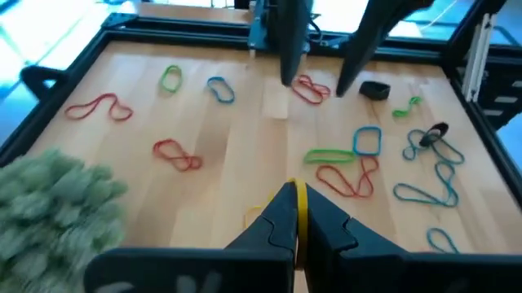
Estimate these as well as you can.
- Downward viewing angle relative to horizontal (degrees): 53°
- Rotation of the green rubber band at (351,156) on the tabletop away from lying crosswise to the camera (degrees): 1°
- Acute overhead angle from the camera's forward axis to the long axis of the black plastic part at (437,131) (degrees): 49°
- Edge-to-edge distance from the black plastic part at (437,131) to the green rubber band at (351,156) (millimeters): 112 mm
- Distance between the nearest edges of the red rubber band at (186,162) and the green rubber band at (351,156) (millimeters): 150 mm
